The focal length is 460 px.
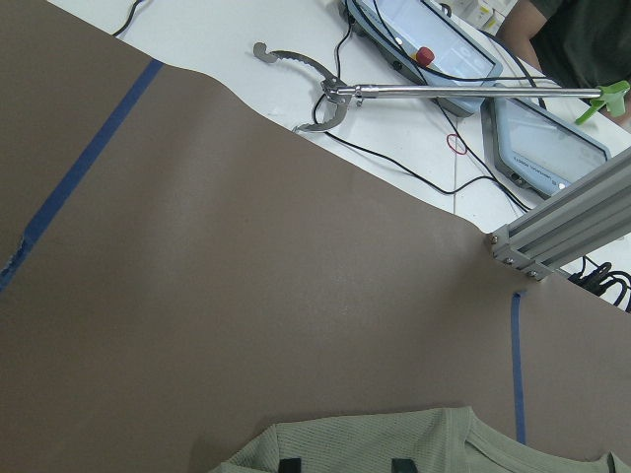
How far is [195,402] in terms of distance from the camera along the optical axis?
280 mm

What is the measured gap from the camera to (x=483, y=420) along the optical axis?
0.371 meters

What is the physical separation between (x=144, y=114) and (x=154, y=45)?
23.6cm

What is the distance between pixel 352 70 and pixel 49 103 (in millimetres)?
485

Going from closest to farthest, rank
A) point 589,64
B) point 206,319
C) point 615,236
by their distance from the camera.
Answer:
point 206,319
point 615,236
point 589,64

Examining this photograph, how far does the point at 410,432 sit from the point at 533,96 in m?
0.718

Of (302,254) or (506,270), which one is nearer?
(302,254)

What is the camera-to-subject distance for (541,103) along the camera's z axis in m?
0.940

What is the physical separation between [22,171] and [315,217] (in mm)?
216

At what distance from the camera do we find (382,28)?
0.747 m

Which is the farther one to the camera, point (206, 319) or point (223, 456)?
point (206, 319)

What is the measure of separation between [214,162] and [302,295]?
0.130 meters

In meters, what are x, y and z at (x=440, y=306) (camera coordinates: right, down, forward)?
(0.111, 0.060, 0.409)

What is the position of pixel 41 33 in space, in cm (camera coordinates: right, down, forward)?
(-21.4, -16.0, 35.6)

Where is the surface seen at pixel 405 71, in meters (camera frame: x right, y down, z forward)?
(0.147, -0.276, 0.754)

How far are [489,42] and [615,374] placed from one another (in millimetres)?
771

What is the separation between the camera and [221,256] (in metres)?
0.335

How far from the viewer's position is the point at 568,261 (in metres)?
0.451

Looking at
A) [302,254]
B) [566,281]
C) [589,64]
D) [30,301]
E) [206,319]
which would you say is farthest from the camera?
[589,64]

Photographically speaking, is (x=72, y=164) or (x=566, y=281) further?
(x=566, y=281)

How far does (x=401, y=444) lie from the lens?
1.071ft

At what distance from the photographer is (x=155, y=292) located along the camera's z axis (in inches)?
11.85

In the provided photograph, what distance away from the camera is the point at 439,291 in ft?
1.369
